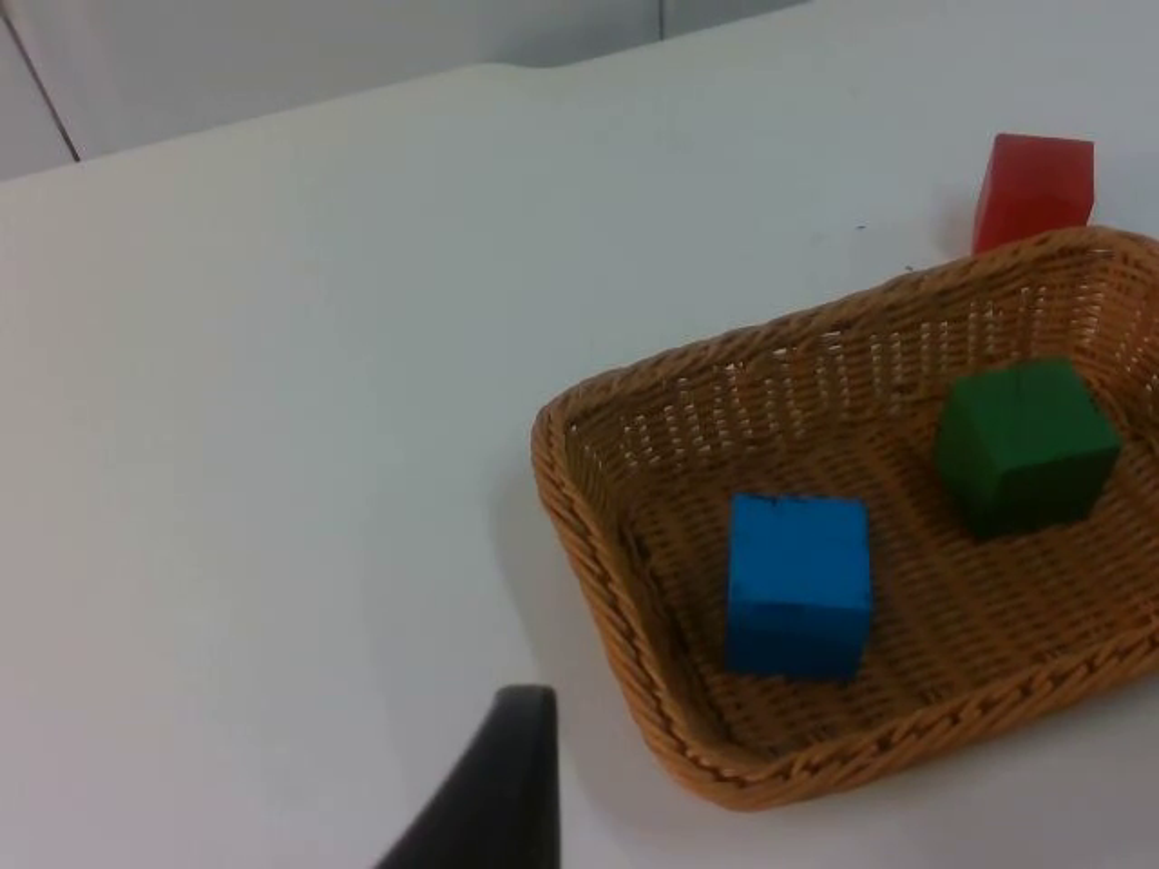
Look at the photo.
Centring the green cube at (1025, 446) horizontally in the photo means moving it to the left.
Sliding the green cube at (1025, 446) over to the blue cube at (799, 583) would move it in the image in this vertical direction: down.
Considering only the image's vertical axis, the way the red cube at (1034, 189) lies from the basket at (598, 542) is up.
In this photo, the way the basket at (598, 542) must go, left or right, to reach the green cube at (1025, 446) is right.
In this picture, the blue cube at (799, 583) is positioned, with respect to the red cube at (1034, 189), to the left.
